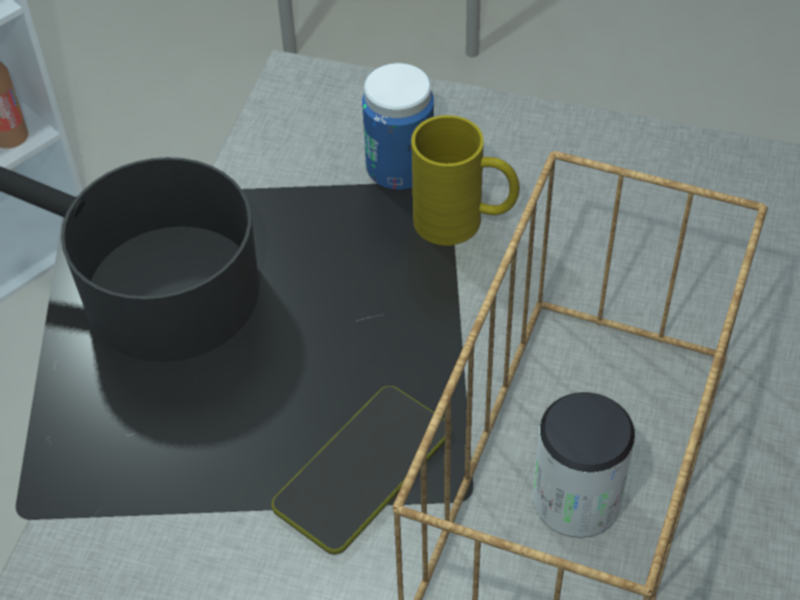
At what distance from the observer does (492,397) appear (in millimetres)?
1216

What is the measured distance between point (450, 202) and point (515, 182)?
0.06 m

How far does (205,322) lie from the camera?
1.22m

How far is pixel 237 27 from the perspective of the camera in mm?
2920

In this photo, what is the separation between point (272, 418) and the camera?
3.958ft

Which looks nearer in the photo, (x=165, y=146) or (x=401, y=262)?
(x=401, y=262)

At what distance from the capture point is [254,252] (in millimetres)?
1253

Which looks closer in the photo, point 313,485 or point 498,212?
point 313,485

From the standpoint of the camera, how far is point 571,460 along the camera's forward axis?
104.5cm

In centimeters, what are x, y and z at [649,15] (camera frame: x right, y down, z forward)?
(53.1, -60.6, 291.5)

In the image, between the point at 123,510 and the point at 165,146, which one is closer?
the point at 123,510

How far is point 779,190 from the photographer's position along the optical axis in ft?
4.48

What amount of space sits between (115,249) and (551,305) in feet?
1.39

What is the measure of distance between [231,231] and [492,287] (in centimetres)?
37.5

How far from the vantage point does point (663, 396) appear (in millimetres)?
1213

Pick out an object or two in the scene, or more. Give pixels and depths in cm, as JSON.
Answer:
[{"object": "pot", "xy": [156, 253], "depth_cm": 132.5}, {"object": "phone", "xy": [357, 471], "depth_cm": 116.1}]

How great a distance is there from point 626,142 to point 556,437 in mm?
458

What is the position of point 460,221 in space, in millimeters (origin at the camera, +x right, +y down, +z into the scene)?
(58, -75, 1304)
